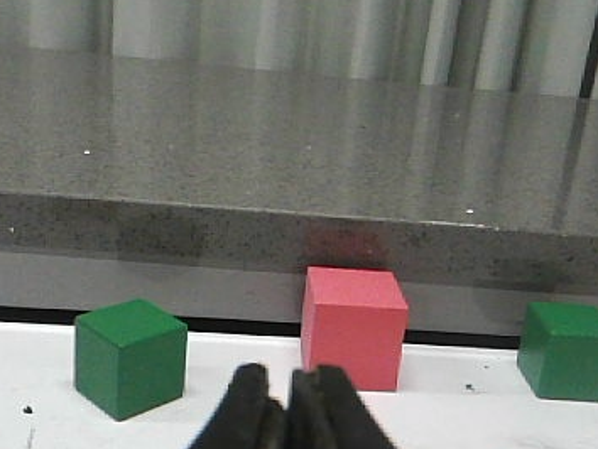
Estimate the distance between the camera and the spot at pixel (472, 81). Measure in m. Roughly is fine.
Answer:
1.21
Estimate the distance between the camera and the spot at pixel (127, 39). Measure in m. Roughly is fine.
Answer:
1.15
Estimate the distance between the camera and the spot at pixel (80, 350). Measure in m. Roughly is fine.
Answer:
0.49
